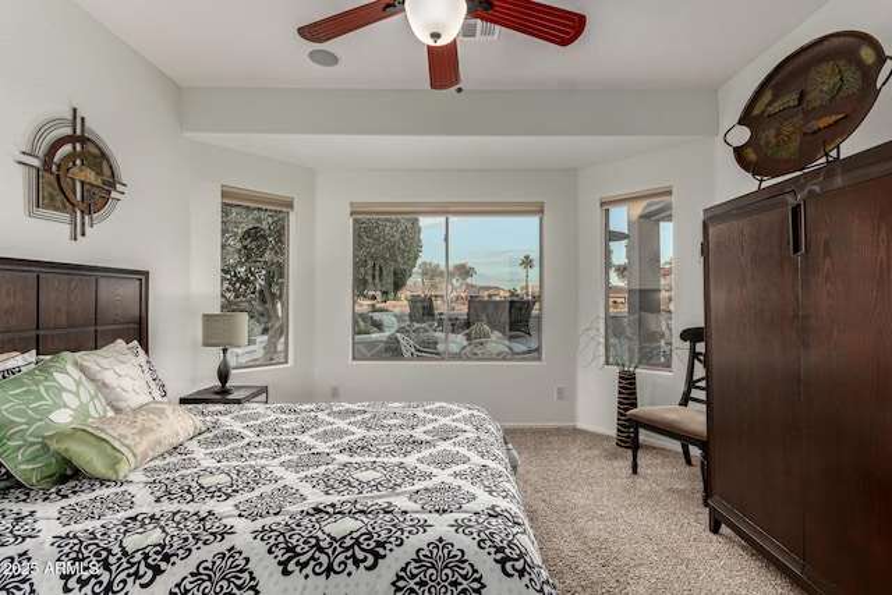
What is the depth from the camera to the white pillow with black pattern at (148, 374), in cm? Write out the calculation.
Edges: (134, 340), (165, 401)
True size across the view ≈ 34.2 cm
Size in pixels = sqrt((165 - 134)^2 + (401 - 340)^2) = 68 px
Focal length ≈ 450 px
Distance from the camera = focal length * true size / size in pixels = 450 * 34.2 / 68 = 226.3 cm
